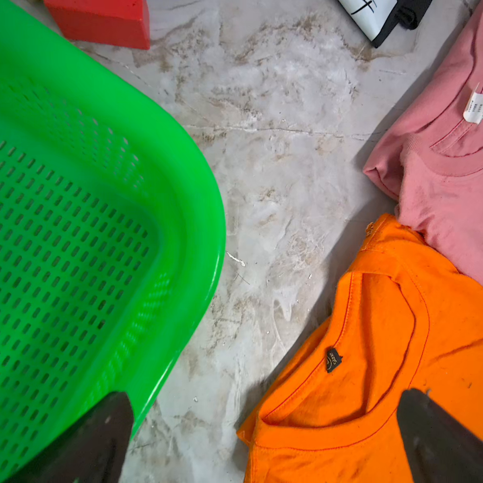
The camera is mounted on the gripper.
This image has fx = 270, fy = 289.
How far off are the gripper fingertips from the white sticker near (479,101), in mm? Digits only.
306
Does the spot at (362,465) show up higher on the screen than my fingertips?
no
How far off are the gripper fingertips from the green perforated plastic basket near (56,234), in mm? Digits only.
187
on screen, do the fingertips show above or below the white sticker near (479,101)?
below
